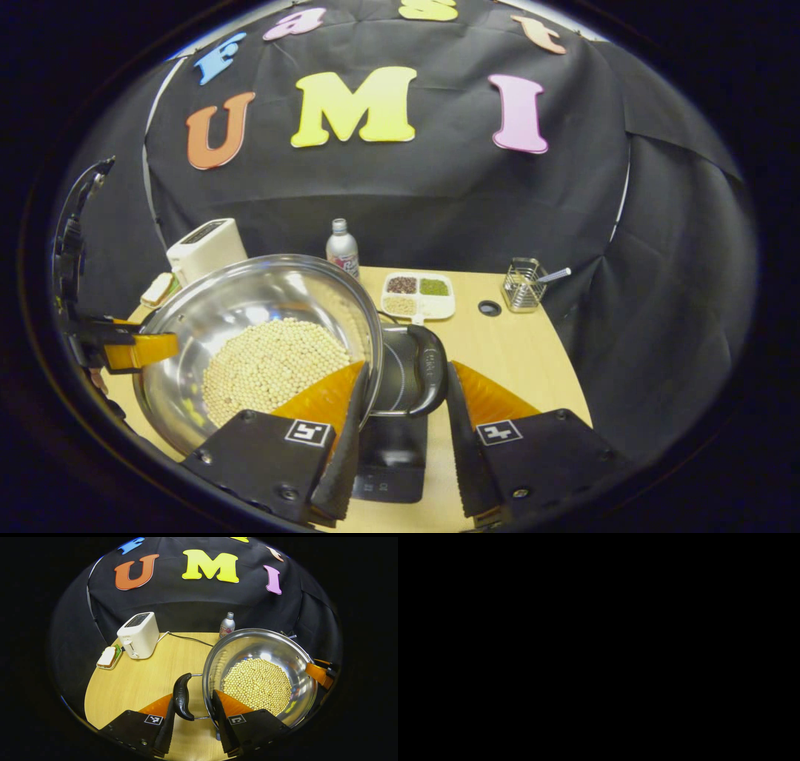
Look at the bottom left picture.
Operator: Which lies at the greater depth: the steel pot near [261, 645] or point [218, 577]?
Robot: point [218, 577]
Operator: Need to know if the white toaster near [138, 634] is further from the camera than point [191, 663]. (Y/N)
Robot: N.
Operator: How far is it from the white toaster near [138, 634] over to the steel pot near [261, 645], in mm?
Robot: roughly 393 millimetres
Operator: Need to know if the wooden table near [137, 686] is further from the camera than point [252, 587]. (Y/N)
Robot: N.
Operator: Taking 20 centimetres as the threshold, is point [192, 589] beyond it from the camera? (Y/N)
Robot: Y.
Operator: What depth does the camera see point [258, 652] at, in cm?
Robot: 23.0 centimetres or so.
